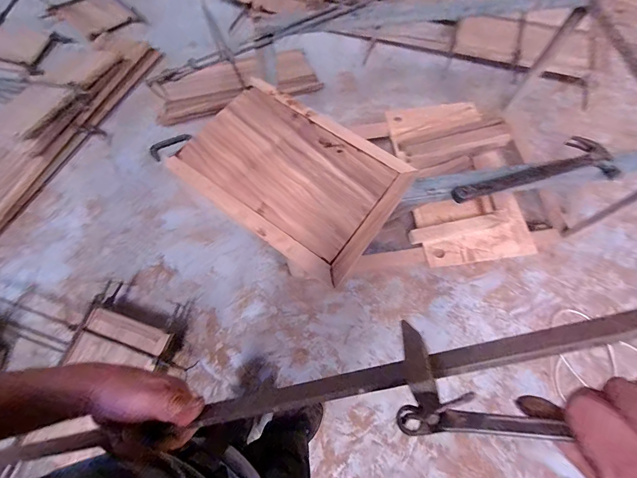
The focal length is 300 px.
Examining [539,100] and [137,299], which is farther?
[539,100]

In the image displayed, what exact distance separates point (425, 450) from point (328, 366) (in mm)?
452

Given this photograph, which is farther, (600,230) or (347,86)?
(347,86)

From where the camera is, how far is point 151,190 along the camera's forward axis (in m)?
1.525

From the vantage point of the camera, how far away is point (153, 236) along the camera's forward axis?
144.7cm

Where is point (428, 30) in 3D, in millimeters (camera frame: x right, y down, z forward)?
(654, -1236, 1812)

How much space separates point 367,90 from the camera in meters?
1.767

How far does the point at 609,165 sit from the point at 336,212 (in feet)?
2.188

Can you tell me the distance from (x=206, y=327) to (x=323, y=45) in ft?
5.787

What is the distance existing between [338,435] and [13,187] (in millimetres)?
1752

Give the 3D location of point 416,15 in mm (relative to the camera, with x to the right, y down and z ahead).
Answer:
(576, -1312, 1789)

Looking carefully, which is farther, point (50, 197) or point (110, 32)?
point (110, 32)

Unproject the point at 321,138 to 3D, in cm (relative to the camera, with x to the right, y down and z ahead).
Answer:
(0.7, -24.3, 73.8)

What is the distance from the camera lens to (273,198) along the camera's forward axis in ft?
2.233

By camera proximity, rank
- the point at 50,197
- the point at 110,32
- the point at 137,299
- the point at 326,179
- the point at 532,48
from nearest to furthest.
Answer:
the point at 326,179
the point at 137,299
the point at 50,197
the point at 532,48
the point at 110,32

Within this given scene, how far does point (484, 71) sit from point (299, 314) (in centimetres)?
165.8

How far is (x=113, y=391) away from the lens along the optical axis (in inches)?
11.83

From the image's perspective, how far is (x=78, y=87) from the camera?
4.634 feet

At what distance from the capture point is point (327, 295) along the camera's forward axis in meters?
1.342

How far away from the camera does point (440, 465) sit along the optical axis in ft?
3.600

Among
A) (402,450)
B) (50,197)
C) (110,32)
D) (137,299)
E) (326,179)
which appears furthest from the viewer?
(110,32)

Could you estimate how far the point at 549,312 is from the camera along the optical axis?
1.267 metres

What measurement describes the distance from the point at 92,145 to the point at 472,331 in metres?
2.009
